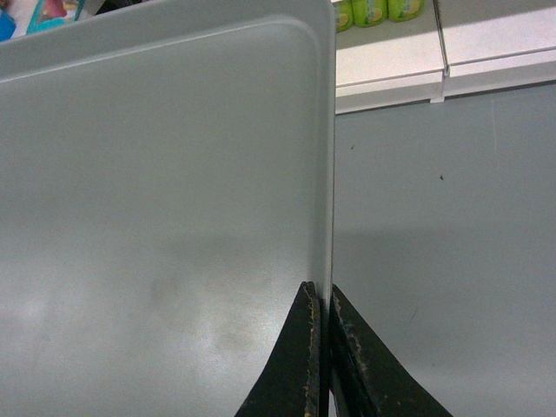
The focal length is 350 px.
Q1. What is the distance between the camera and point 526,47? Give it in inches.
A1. 35.5

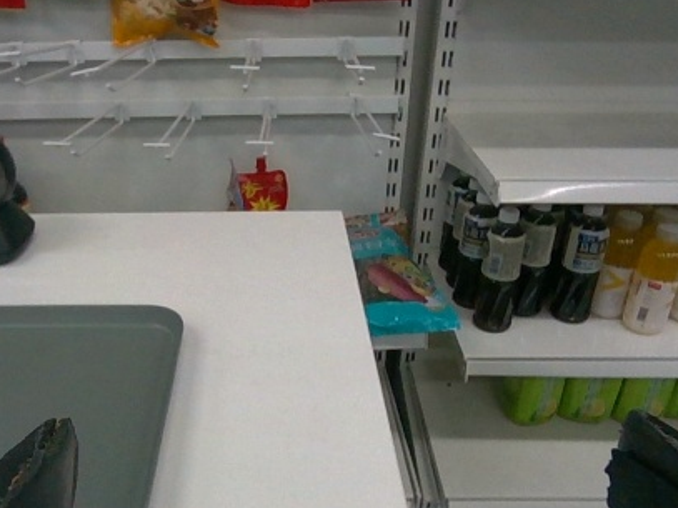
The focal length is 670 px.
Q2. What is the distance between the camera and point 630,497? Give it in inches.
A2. 3.9

